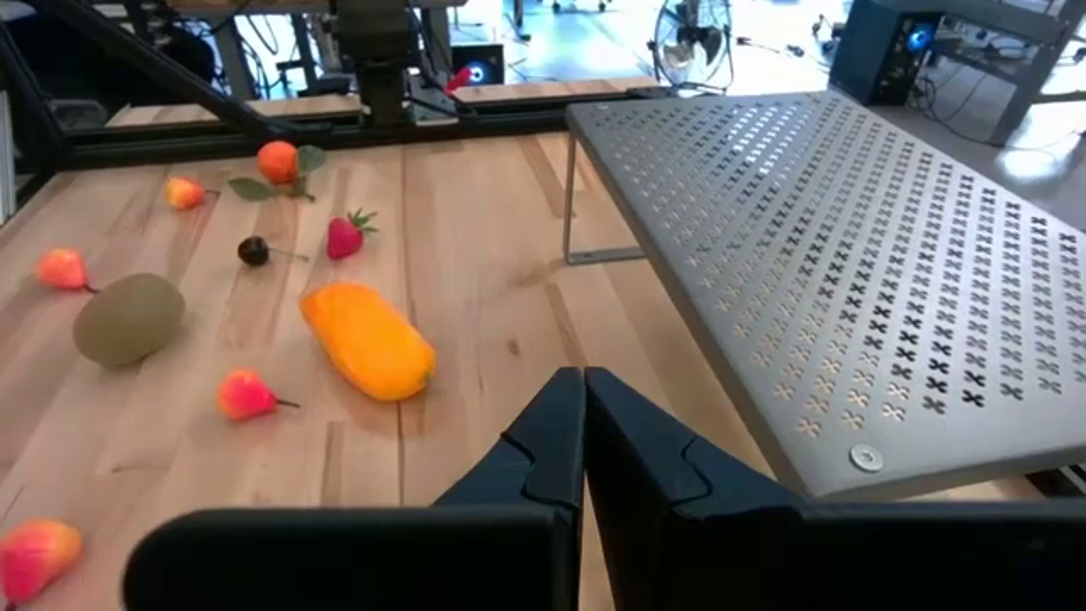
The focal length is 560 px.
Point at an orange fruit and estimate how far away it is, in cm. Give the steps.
Position in the image: (277, 158)
Endpoints: (278, 141), (278, 184)
Apparent size = 184 − 141 = 43 px
True size ≈ 4.3 cm
Depth = focal length × true size / apparent size = 560 × 4.3 / 43 = 56.0 cm
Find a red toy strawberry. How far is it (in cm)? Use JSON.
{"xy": [348, 229], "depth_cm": 47.3}
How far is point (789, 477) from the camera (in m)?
0.173
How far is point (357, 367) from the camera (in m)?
0.345
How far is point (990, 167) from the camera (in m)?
2.595
